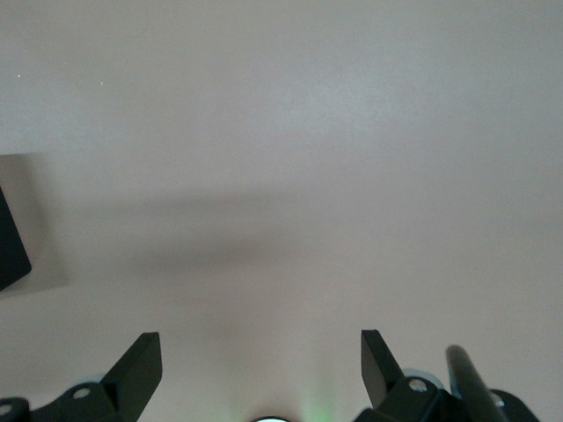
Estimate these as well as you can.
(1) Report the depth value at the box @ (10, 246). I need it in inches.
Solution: ~23.3 in
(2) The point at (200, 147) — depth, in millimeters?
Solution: ~583 mm
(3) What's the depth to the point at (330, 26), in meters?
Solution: ~0.543 m
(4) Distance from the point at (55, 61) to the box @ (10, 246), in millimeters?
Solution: ~328 mm
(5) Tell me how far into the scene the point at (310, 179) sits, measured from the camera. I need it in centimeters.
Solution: ~59.3 cm
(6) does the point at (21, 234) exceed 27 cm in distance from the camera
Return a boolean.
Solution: True
